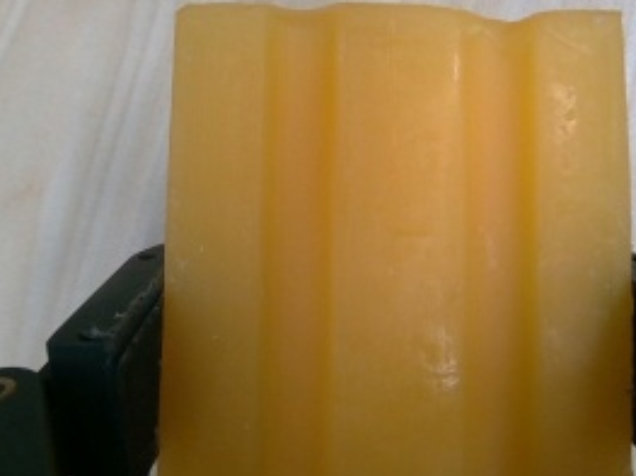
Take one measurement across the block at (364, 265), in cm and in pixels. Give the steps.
Actual size ~ 6.8 cm
Edges: (168, 265), (629, 265)
Apparent size = 629 - 168 = 461 px
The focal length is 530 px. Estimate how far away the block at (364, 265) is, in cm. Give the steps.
Depth = focal length * actual size / apparent size = 530 * 6.8 / 461 = 7.8 cm
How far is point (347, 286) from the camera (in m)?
0.074
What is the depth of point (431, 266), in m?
0.074
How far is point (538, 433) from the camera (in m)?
0.074
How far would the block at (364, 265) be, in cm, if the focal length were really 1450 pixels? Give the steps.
Depth = focal length * actual size / apparent size = 1450 * 6.8 / 461 = 21.4 cm
